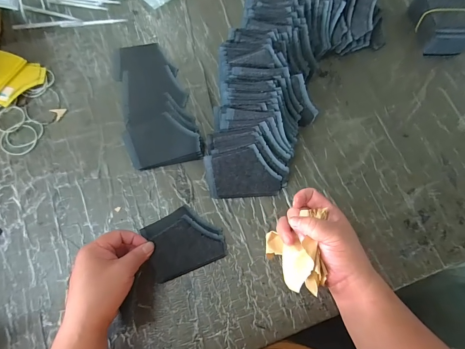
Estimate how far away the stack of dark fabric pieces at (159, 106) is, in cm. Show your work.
Opposite edges: (144, 44), (168, 165)
Real size ≈ 19.8 cm
Size in the image = √((168 − 144)² + (165 − 44)²) = 123 px
Focal length ≈ 270 px
Depth = focal length × real size / size in the image = 270 × 19.8 / 123 = 43.5 cm
